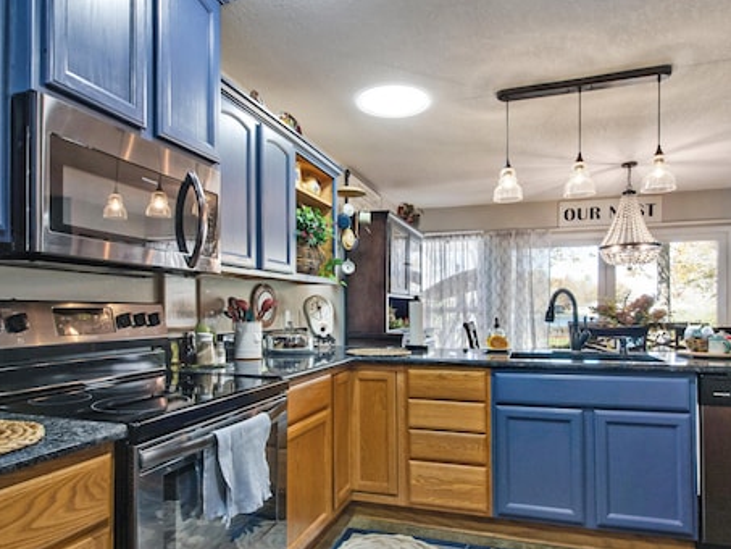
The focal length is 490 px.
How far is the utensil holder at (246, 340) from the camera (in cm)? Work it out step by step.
Edges: (249, 321), (248, 360)
Real size ≈ 18.6 cm
Size in pixels = √((249 − 248)² + (360 − 321)²) = 39 px
Depth = focal length × real size ÷ size in pixels = 490 × 18.6 ÷ 39 = 233.7 cm
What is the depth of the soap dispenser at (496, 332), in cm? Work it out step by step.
Edges: (497, 317), (497, 352)
Real size ≈ 21.3 cm
Size in pixels = 352 − 317 = 35 px
Depth = focal length × real size ÷ size in pixels = 490 × 21.3 ÷ 35 = 298.2 cm
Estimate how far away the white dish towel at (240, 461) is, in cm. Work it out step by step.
Edges: (227, 425), (228, 524)
Real size ≈ 28.8 cm
Size in pixels = √((228 − 227)² + (524 − 425)²) = 99 px
Depth = focal length × real size ÷ size in pixels = 490 × 28.8 ÷ 99 = 142.5 cm
